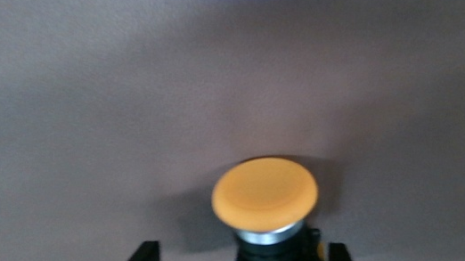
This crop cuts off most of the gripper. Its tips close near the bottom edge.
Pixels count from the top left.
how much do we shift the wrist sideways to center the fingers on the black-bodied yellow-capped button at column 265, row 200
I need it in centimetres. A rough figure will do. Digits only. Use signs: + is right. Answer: +1
